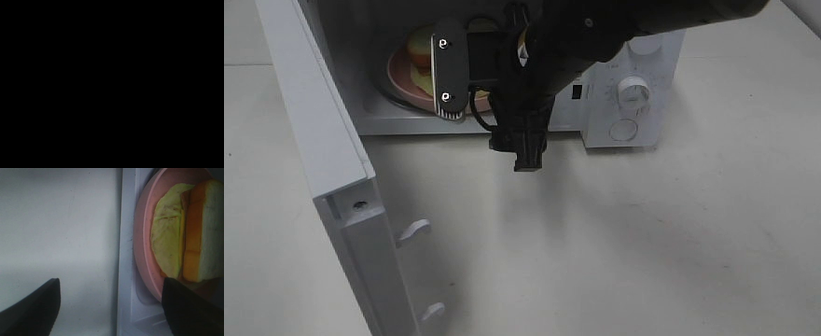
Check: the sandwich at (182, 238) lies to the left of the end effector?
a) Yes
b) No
b) No
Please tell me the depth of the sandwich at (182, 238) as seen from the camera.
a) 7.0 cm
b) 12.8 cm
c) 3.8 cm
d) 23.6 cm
d) 23.6 cm
